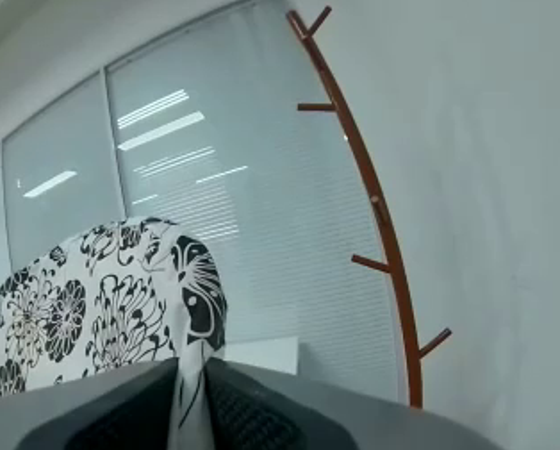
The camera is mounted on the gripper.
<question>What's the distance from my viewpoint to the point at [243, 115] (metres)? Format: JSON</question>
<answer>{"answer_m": 1.224}</answer>
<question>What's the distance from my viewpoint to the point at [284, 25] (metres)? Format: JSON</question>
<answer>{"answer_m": 1.239}</answer>
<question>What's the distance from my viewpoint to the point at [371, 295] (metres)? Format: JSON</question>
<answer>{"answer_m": 1.077}</answer>
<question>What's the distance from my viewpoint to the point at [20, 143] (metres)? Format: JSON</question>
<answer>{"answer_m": 1.412}</answer>
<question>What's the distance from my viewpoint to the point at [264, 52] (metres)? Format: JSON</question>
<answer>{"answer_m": 1.240}</answer>
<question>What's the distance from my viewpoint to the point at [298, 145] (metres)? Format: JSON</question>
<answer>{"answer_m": 1.172}</answer>
